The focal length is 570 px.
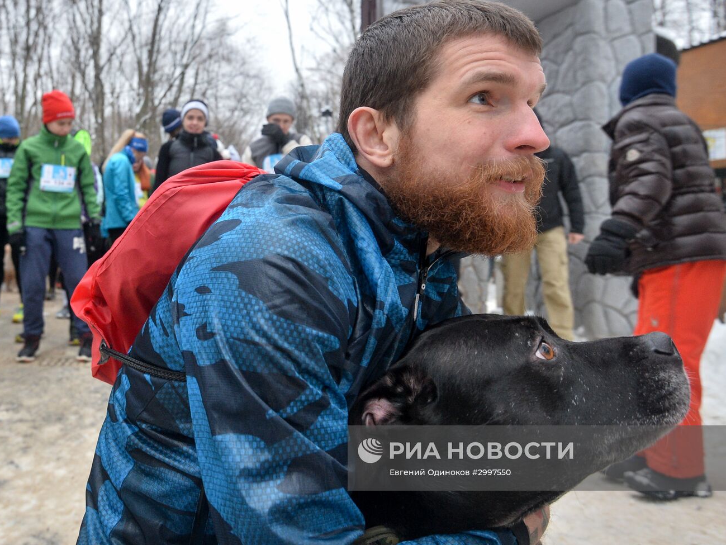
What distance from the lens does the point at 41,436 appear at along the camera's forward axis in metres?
3.70

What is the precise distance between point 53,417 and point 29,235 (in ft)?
6.50

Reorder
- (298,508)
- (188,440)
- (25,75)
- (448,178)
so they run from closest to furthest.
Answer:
(298,508)
(188,440)
(448,178)
(25,75)

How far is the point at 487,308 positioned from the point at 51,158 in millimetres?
4942

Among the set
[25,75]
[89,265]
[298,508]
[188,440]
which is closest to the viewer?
[298,508]

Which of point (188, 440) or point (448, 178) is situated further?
point (448, 178)

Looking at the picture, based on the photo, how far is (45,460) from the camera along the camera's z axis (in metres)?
3.37

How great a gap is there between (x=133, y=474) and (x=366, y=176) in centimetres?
87

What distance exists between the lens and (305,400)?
1.06m

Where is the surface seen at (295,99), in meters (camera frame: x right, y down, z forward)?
(-2.08, -5.35, 17.49)

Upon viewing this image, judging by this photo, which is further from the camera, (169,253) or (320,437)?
(169,253)

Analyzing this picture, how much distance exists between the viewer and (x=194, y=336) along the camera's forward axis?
1.05 m

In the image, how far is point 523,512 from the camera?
1454 mm

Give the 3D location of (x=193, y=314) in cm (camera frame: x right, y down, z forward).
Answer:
(-32, 8, 107)

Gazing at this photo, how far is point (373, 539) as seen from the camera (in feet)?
4.38

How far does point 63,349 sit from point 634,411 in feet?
18.6

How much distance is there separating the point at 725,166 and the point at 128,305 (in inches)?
257

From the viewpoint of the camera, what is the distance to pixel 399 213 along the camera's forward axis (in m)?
1.45

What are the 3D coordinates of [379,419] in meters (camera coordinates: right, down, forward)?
(0.04, 0.35, 1.33)

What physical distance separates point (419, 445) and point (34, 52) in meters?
20.6

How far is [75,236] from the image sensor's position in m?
5.38

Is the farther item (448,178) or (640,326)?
(640,326)

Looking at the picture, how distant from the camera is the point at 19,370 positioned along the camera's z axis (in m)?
5.00
